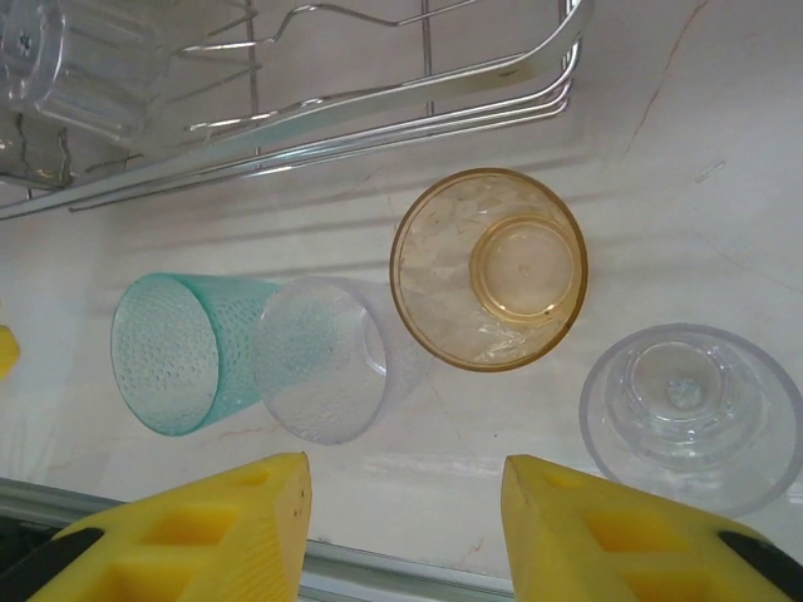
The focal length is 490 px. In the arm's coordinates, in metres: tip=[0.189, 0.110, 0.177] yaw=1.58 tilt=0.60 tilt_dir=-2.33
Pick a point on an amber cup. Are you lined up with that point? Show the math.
Amber cup: pixel (489, 270)
Spot straight below the gripper: (553, 352)
Offset right in the image ≈ -0.032 m
Offset up in the image ≈ 0.040 m
Image right, in the arm's axes = (cos(yaw), sin(yaw)) = (cos(1.58), sin(1.58)) = (-0.009, 1.000)
Image up, in the arm's axes = (-sin(yaw), cos(yaw)) = (-1.000, -0.009)
Move = offset right * image right + offset up * image up = -0.032 * (-0.009, 1.000) + 0.040 * (-1.000, -0.009) = (-0.040, -0.032) m
Target = tip + move = (0.189, 0.110) + (-0.040, -0.032) = (0.149, 0.078) m
Length of the move = sqrt((-0.040)^2 + (-0.032)^2) = 0.051 m
Lined up (within 0.02 m)? 0.051 >= 0.02, so no
